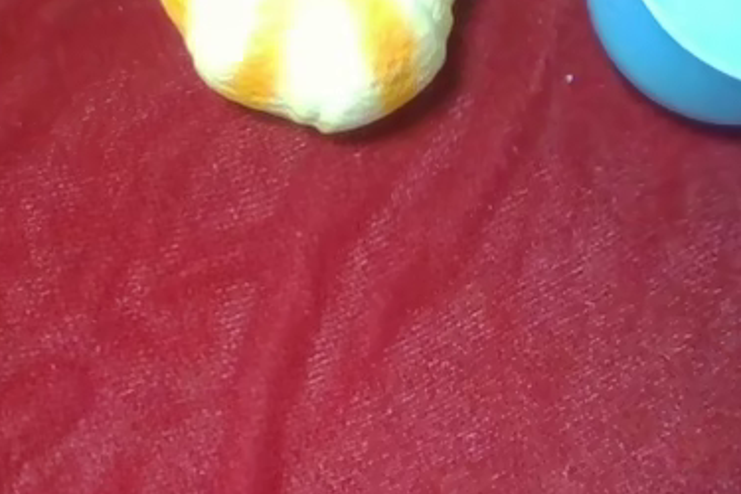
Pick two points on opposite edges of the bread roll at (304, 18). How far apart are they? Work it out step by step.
Physical span ≈ 9.5 cm
Edge pixels: (170, 18), (451, 18)
Apparent span = 451 - 170 = 281 px
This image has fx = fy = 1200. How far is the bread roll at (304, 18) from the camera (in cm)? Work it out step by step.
Depth = focal length × physical span / apparent span = 1200 × 9.5 / 281 = 40.6 cm
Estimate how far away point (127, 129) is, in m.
0.43
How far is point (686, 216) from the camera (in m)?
0.43
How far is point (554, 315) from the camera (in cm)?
42.6
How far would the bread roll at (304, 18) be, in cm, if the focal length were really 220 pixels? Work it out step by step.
Depth = focal length × physical span / apparent span = 220 × 9.5 / 281 = 7.4 cm
